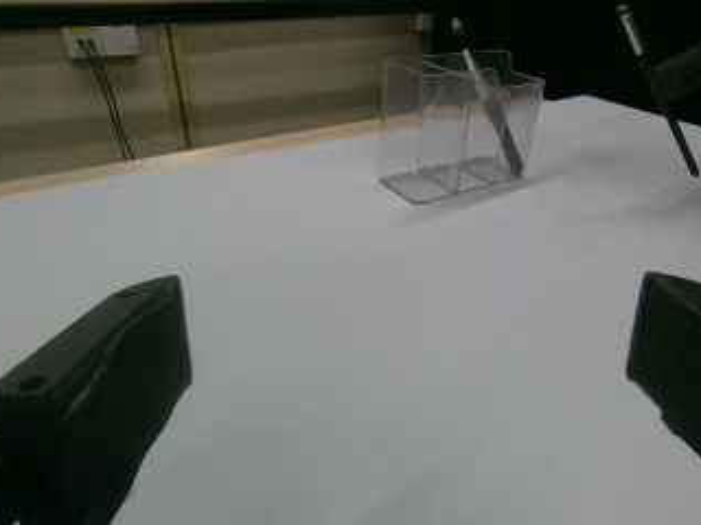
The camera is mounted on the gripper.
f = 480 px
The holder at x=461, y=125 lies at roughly 36.0 cm from the camera.
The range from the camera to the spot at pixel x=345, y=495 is 17.6 cm.
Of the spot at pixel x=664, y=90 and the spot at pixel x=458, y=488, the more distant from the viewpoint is the spot at pixel x=664, y=90.
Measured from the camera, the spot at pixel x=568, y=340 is 24.9 cm away.
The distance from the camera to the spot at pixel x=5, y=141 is 123.0 cm.
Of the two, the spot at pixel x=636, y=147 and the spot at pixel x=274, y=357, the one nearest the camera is the spot at pixel x=274, y=357.
